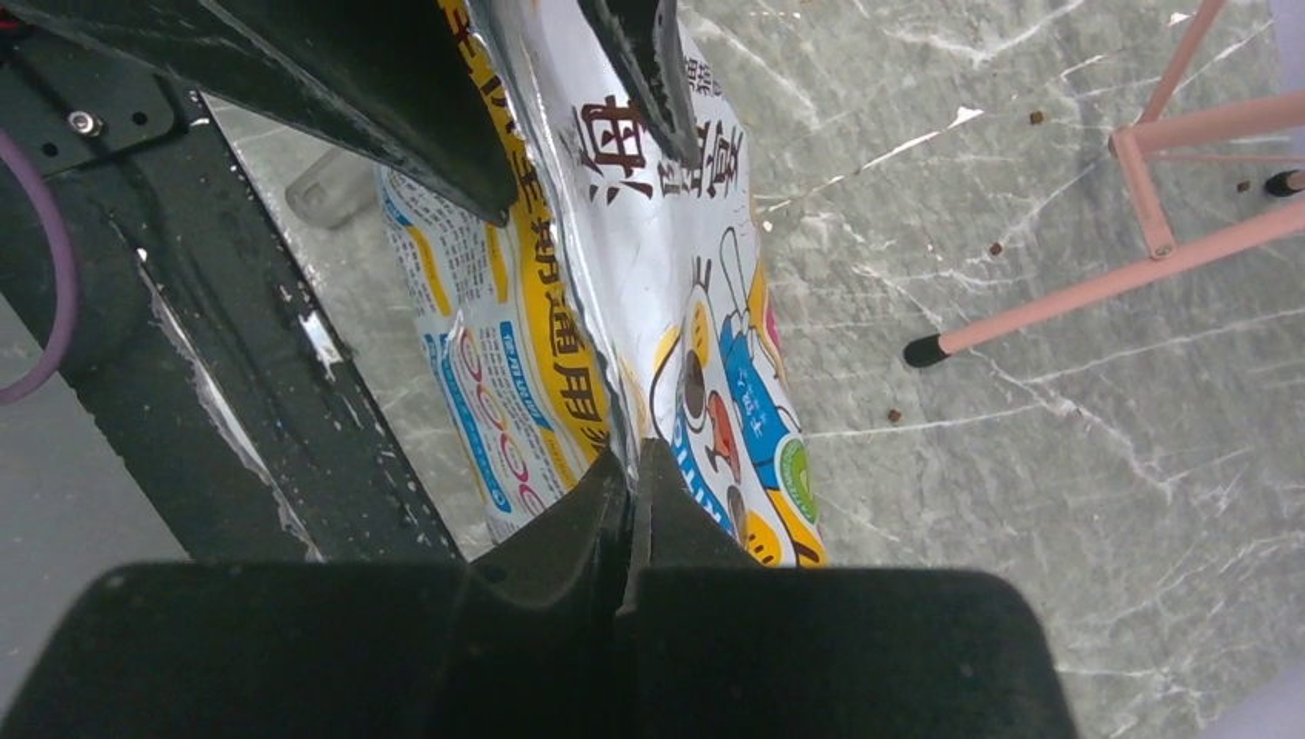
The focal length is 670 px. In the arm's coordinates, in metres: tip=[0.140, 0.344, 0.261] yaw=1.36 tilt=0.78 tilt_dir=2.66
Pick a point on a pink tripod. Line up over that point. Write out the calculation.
Pink tripod: at (1270, 114)
Going straight down, the gripper lands at: (549, 347)
Gap right in the picture ≈ 0.380 m
Gap up in the picture ≈ 0.127 m
Picture right, in the arm's axes = (cos(yaw), sin(yaw)) = (cos(1.36), sin(1.36)) = (0.209, 0.978)
Picture up, in the arm's axes = (-sin(yaw), cos(yaw)) = (-0.978, 0.209)
Move = gap right × picture right + gap up × picture up = 0.380 × (0.209, 0.978) + 0.127 × (-0.978, 0.209) = (-0.045, 0.398) m
New position = tip + move = (0.140, 0.344) + (-0.045, 0.398) = (0.095, 0.742) m
Length of the move = √((-0.045)² + 0.398²) = 0.401 m
Lined up before the move (within 0.02 m)? 0.401 ≥ 0.02, so no
